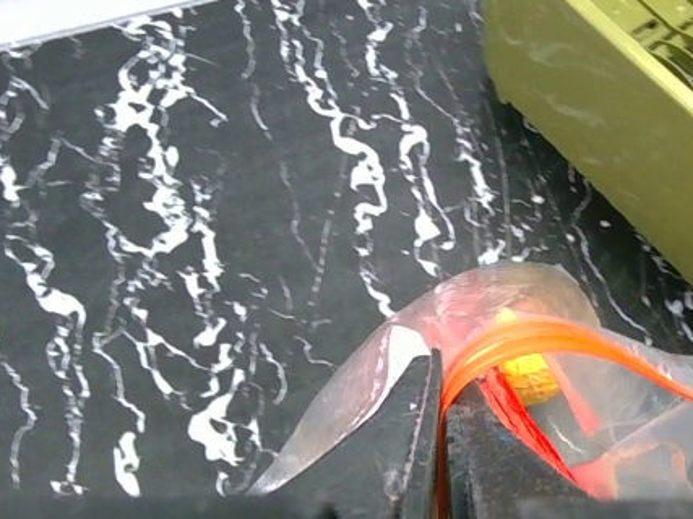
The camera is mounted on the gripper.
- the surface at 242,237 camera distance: 49.1 cm.
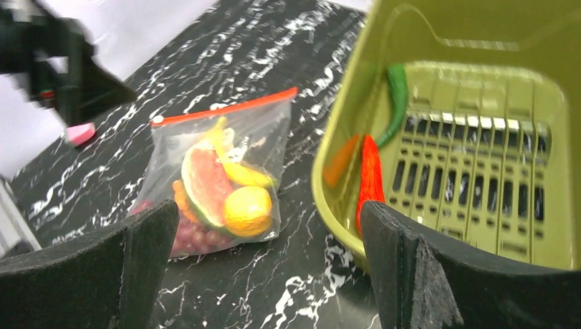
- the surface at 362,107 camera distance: 39.3 cm.
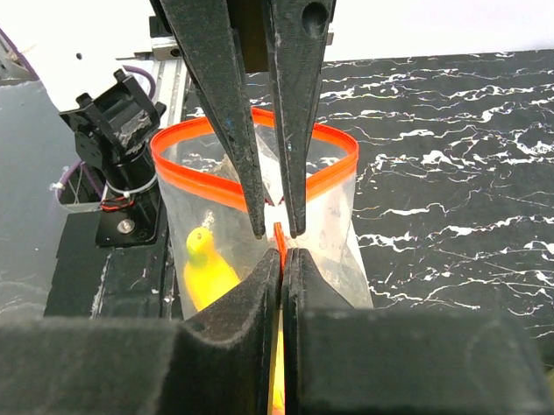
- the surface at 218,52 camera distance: 11.9 cm.
